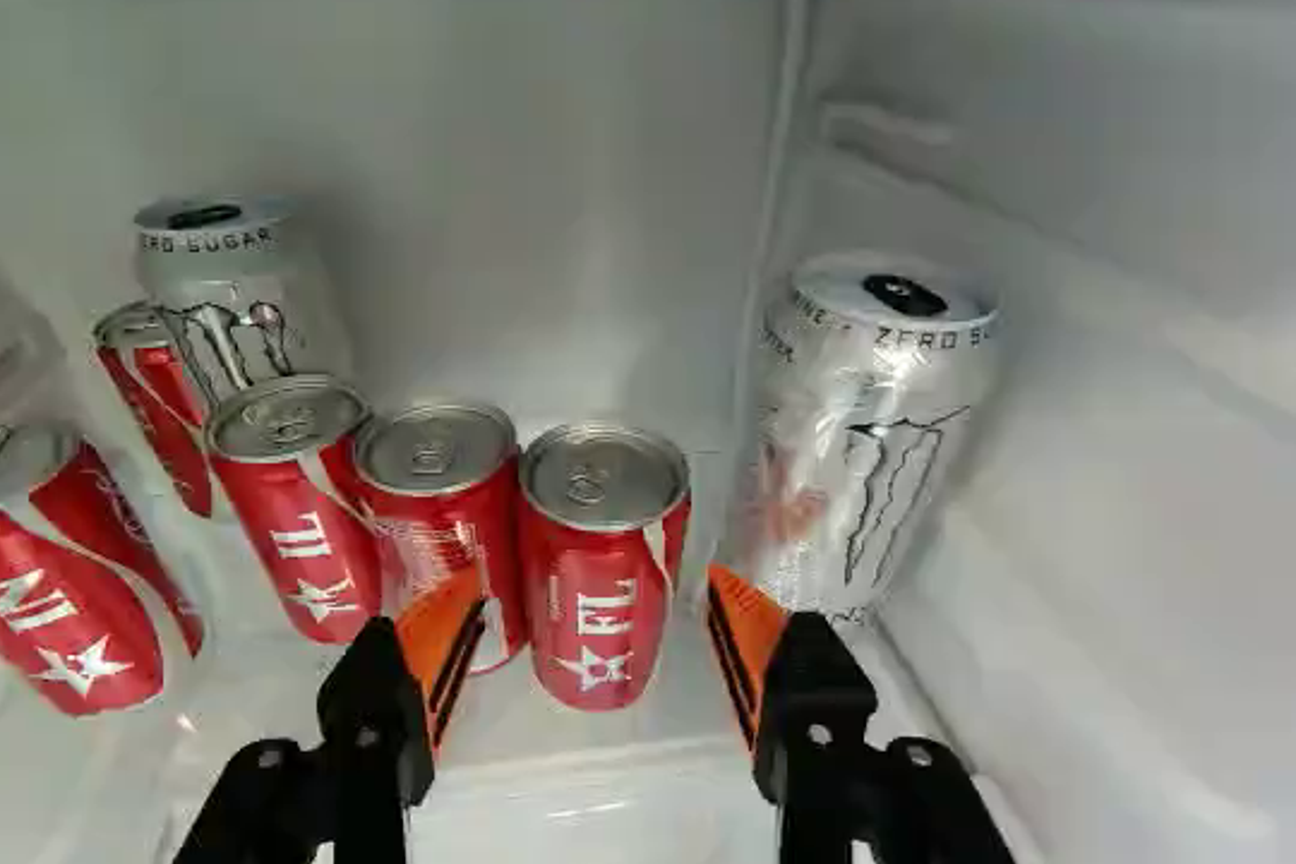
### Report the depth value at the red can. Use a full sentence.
The red can has a depth from the camera of 6.7 inches.

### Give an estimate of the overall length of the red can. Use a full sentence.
The true length of the red can, not its pixel size, is 4.2 inches.

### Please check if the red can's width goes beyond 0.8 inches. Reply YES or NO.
YES

